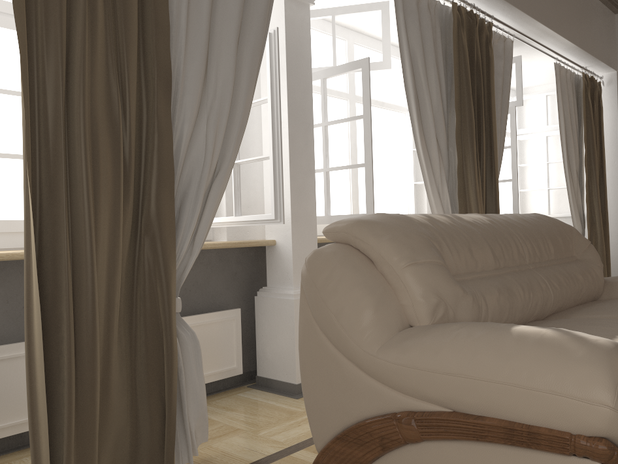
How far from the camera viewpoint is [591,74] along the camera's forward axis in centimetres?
543

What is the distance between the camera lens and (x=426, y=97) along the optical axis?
131 inches

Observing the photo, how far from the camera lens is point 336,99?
4127mm

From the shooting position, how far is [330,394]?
72.9 inches

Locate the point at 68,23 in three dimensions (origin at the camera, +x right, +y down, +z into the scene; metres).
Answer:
(-0.73, -0.64, 1.76)

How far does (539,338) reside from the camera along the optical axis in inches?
57.8

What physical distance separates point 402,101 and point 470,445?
3.62m

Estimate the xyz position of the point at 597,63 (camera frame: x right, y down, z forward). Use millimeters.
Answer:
(2655, -1555, 5346)

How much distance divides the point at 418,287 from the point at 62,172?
3.69 feet

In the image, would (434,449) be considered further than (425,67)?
No

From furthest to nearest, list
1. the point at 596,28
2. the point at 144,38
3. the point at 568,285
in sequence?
the point at 596,28
the point at 568,285
the point at 144,38

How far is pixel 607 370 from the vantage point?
1323mm

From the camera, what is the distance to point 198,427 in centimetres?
216

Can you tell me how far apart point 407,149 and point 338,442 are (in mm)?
3290

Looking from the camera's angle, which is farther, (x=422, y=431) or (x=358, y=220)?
(x=358, y=220)

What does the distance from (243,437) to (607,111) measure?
5.06m

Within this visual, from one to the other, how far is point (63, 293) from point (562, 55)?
4541 millimetres

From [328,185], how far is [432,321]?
5.82 feet

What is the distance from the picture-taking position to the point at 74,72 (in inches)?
68.5

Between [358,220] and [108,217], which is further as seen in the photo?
[358,220]

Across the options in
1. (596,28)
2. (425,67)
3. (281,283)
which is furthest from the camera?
(596,28)

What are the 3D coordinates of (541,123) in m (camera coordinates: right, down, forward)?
(2.47, -1.16, 6.16)

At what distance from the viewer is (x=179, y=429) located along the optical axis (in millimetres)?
2113
